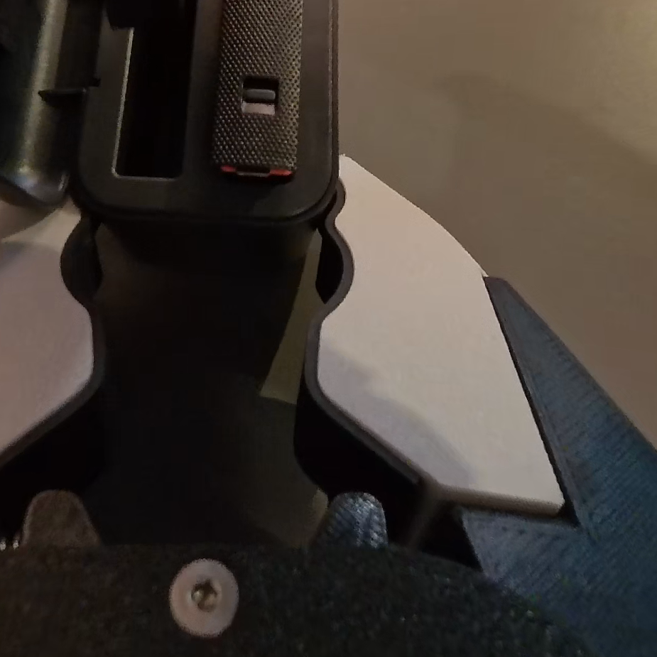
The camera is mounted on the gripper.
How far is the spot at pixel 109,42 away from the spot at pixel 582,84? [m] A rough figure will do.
Approximately 0.13 m

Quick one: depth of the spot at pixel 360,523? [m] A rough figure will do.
Approximately 0.07 m

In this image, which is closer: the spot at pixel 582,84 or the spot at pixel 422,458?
The spot at pixel 422,458

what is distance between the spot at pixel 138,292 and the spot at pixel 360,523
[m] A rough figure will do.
Approximately 0.09 m

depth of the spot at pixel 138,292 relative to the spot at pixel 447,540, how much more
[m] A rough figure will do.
Approximately 0.07 m

